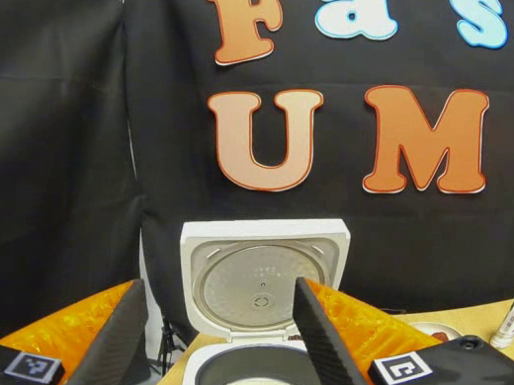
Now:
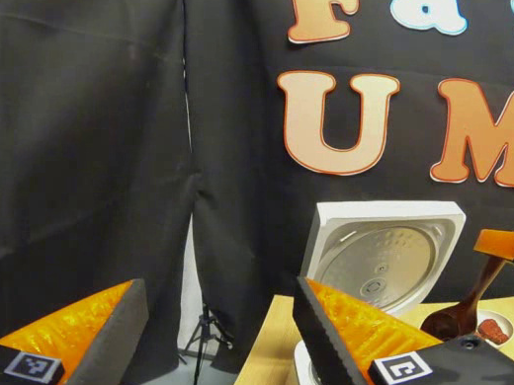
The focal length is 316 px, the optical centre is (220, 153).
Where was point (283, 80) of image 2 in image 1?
[212, 102]
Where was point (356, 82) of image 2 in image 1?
[280, 99]
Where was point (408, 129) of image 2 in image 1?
[337, 142]
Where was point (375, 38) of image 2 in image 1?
[299, 52]
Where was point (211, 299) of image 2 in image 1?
[168, 311]
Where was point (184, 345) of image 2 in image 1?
[155, 355]
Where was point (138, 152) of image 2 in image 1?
[77, 176]
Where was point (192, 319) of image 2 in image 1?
[157, 330]
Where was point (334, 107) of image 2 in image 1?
[261, 125]
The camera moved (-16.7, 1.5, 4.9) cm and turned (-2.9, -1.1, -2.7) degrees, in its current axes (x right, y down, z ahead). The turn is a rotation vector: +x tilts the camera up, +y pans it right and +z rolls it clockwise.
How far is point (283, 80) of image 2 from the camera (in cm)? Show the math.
In image 1: (212, 102)
Lens distortion: too large to triangulate
Depth: about 83.7 cm
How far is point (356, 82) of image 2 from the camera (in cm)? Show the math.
In image 1: (280, 99)
Lens distortion: too large to triangulate
Depth: about 74.9 cm
